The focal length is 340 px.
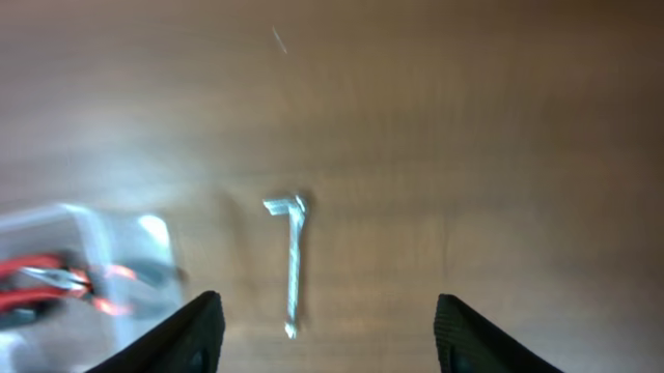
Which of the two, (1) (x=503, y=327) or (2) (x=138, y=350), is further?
(1) (x=503, y=327)

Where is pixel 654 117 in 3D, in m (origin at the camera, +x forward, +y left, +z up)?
(0.282, -0.275, 0.057)

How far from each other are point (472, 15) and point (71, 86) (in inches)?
15.70

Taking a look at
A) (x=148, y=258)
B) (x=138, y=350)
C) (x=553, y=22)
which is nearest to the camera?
(x=138, y=350)

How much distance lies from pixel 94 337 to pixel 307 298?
222mm

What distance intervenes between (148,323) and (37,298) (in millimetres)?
121

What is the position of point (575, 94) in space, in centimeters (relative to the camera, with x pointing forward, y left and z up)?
(28.9, -21.4, 7.9)

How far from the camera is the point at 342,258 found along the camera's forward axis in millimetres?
309

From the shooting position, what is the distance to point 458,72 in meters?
0.300

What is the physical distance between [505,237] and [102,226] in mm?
385

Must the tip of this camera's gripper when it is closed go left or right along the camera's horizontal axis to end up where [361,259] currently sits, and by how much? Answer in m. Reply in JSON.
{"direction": "right", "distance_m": 0.030}

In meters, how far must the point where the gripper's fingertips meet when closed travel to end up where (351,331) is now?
0.235

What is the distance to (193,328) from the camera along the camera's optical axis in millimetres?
74

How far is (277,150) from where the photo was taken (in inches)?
12.48

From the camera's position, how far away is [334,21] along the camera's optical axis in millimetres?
313

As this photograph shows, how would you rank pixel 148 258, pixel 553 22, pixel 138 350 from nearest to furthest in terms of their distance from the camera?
pixel 138 350 < pixel 553 22 < pixel 148 258

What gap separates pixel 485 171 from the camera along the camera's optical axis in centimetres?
29.6

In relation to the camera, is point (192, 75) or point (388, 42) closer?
point (388, 42)

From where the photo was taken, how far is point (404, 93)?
0.305 meters

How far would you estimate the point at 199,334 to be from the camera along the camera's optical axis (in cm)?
7.8

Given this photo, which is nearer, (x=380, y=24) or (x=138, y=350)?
(x=138, y=350)

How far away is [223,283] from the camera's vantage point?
1.052ft

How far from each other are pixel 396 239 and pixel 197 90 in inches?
9.34

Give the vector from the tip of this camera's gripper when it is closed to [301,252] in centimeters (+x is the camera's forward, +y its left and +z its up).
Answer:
(21.8, 2.5, -2.7)

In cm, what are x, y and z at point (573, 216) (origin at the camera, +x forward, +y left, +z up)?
(28.8, -21.1, -2.7)

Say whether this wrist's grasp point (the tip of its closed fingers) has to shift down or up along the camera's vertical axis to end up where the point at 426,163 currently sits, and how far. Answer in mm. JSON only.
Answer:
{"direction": "up", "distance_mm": 55}

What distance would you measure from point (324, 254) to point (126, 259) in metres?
0.199
